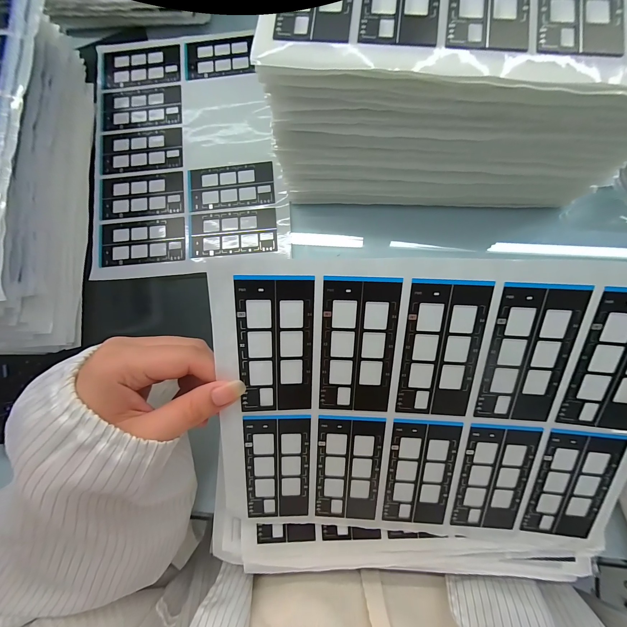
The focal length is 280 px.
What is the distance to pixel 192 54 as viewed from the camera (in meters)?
0.308

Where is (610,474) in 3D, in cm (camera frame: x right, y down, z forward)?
(19.9, 10.8, 18.6)

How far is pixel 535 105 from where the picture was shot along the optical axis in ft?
0.552

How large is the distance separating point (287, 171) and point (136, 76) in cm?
22.8

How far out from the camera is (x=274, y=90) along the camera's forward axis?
0.611ft

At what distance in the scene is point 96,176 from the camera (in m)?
0.295

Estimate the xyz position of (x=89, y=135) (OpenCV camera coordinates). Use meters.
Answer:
(-0.238, -0.189, 0.296)

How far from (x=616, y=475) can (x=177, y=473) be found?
0.298 metres

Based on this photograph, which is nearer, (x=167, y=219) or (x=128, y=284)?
(x=167, y=219)

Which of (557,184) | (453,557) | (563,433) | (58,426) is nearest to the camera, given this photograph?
(58,426)

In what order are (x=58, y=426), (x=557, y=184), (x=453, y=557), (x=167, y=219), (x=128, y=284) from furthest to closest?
(x=128, y=284) > (x=167, y=219) > (x=557, y=184) > (x=453, y=557) > (x=58, y=426)

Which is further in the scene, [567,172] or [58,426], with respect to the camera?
[567,172]

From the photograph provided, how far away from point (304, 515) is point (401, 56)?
317 millimetres

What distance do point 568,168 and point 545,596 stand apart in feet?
1.093

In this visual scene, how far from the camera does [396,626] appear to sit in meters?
0.201

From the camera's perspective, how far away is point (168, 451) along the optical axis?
0.163 metres

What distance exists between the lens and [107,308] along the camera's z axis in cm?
30.8

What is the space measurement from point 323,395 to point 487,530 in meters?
0.170

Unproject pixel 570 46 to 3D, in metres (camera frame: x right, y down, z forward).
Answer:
(0.146, -0.152, 0.158)

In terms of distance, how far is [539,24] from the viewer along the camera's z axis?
16.1 cm

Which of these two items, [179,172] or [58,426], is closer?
[58,426]

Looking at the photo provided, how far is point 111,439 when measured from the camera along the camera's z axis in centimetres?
14.4

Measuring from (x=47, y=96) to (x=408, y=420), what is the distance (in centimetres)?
41.4
